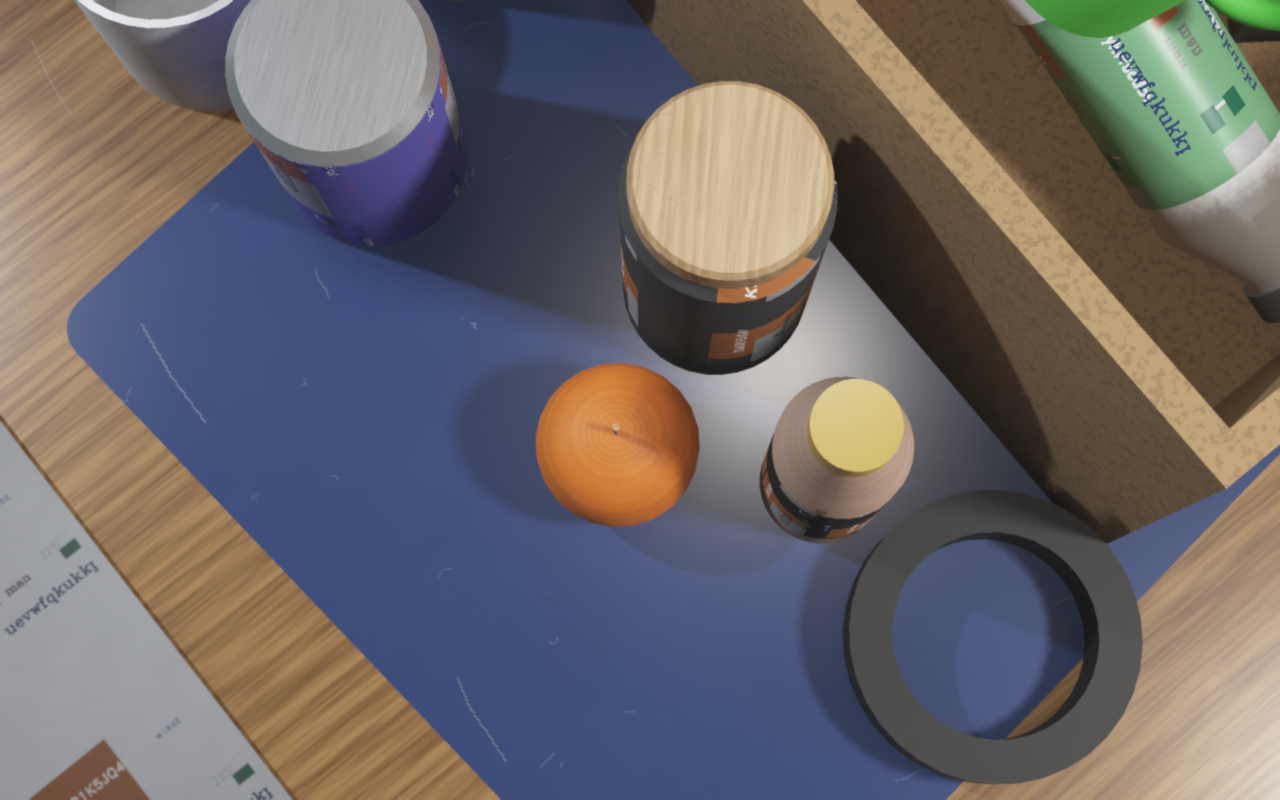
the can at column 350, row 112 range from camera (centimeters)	64.2
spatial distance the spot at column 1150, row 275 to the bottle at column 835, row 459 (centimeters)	20.8
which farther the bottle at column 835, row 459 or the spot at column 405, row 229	spot at column 405, row 229
